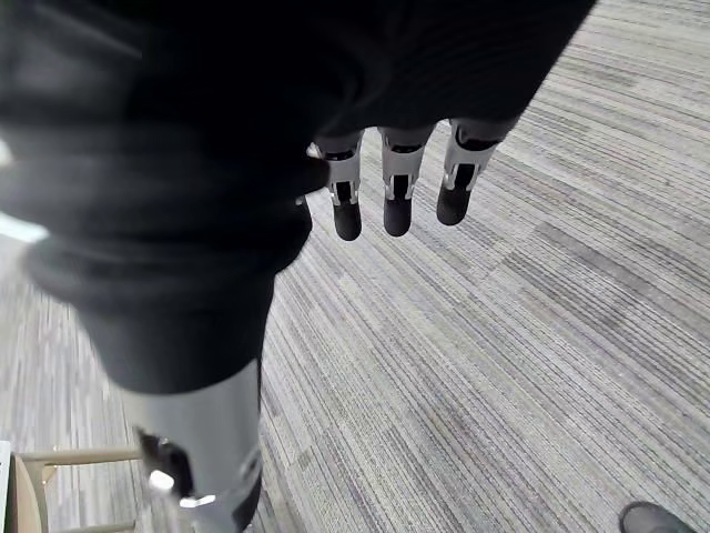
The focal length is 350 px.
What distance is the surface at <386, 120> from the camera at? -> 8.3 centimeters
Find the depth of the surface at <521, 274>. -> 64.8 centimeters
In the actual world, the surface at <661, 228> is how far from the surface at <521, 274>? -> 21.6 centimeters
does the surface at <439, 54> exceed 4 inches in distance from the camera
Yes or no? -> no
